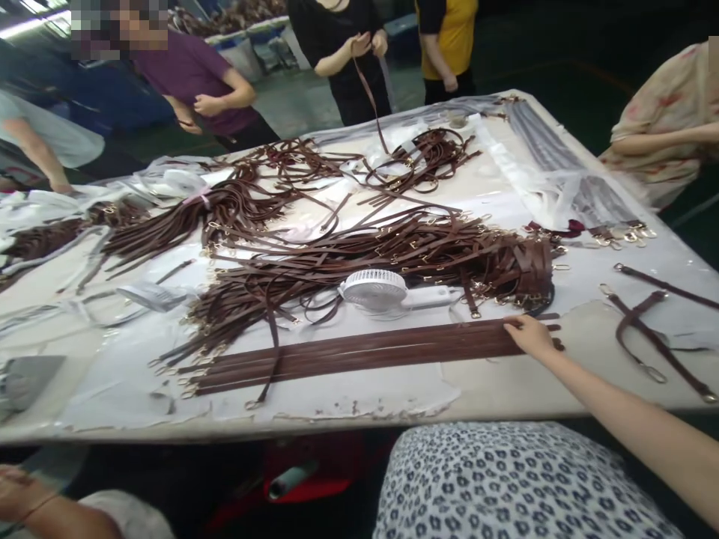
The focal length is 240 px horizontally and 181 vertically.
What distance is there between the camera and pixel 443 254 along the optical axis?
27.53 inches

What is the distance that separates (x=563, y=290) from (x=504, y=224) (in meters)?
0.35

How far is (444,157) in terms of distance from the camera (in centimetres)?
102.9

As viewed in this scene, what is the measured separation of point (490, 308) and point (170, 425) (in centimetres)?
102.2

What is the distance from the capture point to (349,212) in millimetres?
1054

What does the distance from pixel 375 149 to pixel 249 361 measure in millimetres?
1308

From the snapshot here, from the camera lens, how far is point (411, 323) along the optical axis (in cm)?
67.5

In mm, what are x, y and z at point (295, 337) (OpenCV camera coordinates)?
(-191, 284, 787)

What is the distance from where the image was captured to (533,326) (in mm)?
447

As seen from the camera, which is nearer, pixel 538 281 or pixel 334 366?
pixel 538 281

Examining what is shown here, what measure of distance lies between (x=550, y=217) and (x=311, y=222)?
931 millimetres

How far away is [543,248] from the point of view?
0.63 meters

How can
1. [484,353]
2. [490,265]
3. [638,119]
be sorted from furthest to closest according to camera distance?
[638,119] > [490,265] > [484,353]

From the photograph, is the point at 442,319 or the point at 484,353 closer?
the point at 484,353

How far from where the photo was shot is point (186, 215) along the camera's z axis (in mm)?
1378

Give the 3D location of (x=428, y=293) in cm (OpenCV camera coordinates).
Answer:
(21.0, 9.8, 67.9)

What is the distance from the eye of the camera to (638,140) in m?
0.76

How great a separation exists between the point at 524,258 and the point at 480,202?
401mm

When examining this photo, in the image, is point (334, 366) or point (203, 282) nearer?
point (334, 366)

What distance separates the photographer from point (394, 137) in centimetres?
121.8

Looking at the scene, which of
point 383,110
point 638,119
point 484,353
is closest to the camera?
point 484,353

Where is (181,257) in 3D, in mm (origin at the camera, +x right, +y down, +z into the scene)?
(-825, -78, 1299)

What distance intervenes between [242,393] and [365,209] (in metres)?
0.94
